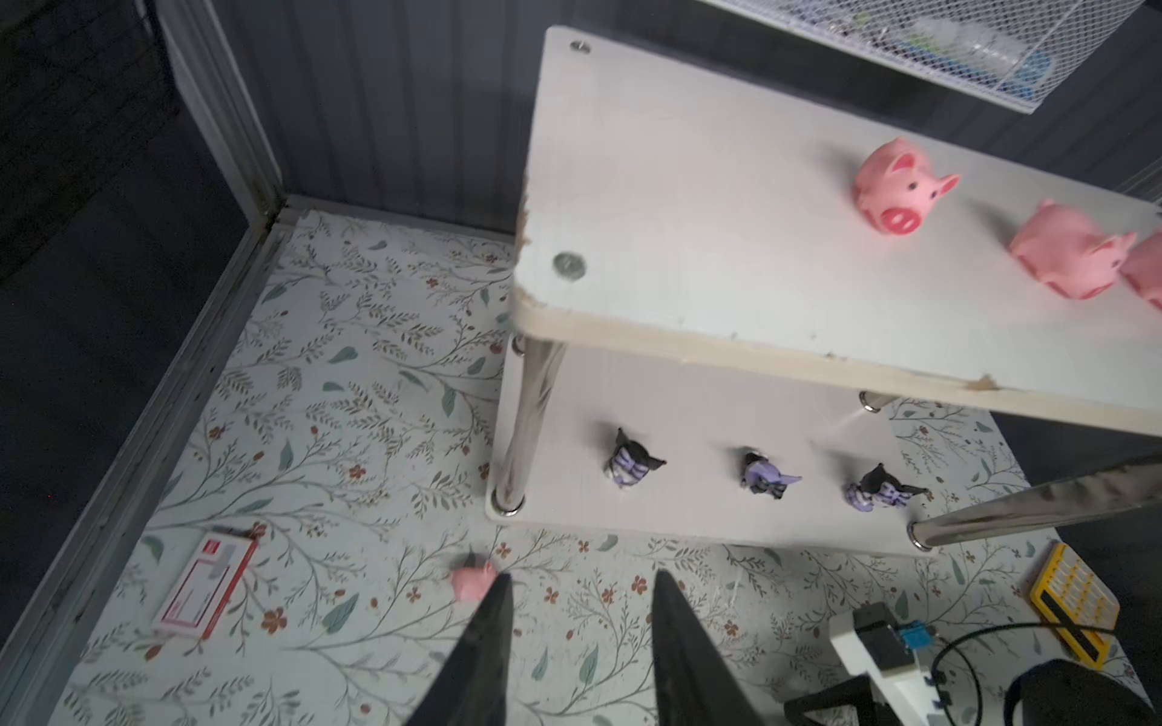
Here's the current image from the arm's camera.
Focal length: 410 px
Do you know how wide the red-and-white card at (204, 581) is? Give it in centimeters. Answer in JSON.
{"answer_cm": 4.4}
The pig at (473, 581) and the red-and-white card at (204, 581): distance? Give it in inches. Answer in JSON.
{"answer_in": 8.6}
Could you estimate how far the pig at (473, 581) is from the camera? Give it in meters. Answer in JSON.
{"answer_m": 0.384}
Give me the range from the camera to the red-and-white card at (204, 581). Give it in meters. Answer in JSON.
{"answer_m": 0.339}
